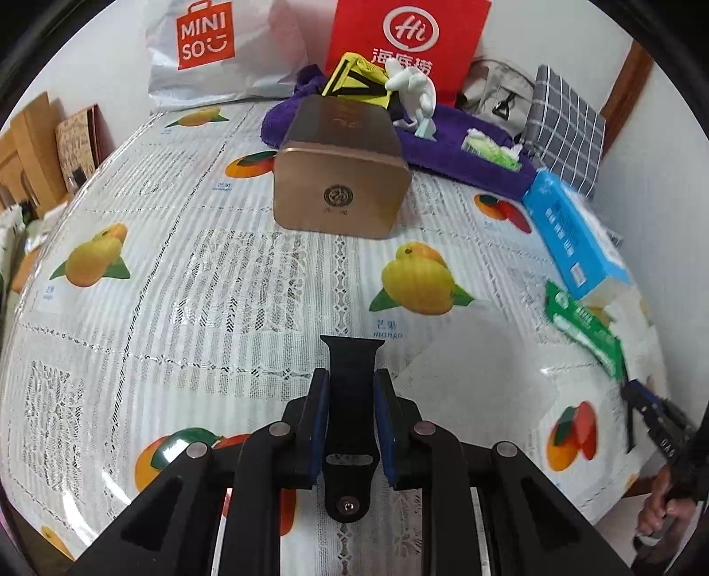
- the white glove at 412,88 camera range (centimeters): 22.3
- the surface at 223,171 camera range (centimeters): 20.2
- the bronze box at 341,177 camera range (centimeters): 14.5
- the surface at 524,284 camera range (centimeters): 20.3
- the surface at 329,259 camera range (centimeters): 17.2
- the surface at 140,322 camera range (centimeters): 12.4
